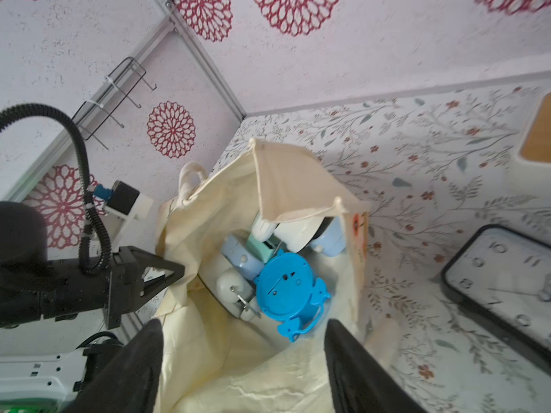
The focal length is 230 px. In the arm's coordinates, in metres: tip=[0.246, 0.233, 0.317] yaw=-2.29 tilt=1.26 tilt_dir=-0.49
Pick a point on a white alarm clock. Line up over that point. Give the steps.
White alarm clock: pixel (509, 278)
Where the gripper would land: (387, 393)
Offset right in the image ≈ 0.160 m
Offset up in the image ≈ 0.087 m
Image right, in the arm's axes = (cos(yaw), sin(yaw)) = (cos(-2.29), sin(-2.29)) = (-0.659, -0.752)
Image up, in the arm's axes = (-sin(yaw), cos(yaw)) = (0.752, -0.659)
Move = offset right · image right + offset up · image up = 0.160 · (-0.659, -0.752) + 0.087 · (0.752, -0.659) = (-0.040, -0.178) m
New position = tip + move = (0.246, 0.233) + (-0.040, -0.178) = (0.206, 0.055) m
Length of the move = √((-0.040)² + (-0.178)²) = 0.182 m
Lined up before moving (within 0.02 m)? 0.182 ≥ 0.02, so no
